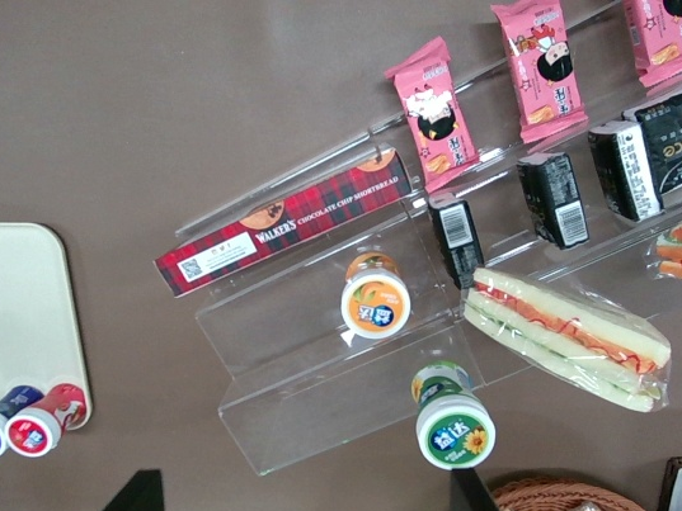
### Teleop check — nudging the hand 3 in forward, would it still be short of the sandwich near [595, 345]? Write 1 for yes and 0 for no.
1

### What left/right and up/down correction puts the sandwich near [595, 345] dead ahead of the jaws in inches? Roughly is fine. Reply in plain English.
Roughly 7 in right and 0 in up.

